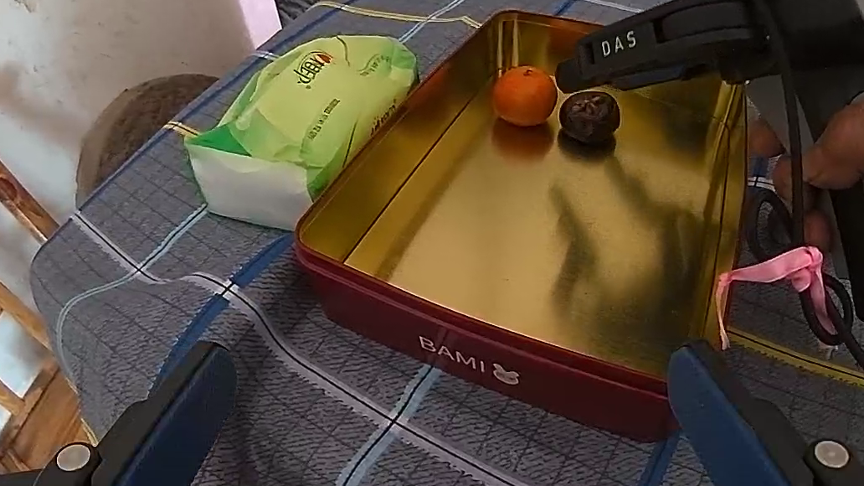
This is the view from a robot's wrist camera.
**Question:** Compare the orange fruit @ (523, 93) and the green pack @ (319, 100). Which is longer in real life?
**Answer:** green pack

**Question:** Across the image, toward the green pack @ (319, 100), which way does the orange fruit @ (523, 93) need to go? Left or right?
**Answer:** left

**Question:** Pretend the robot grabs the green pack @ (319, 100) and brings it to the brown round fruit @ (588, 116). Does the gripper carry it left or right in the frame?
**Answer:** right

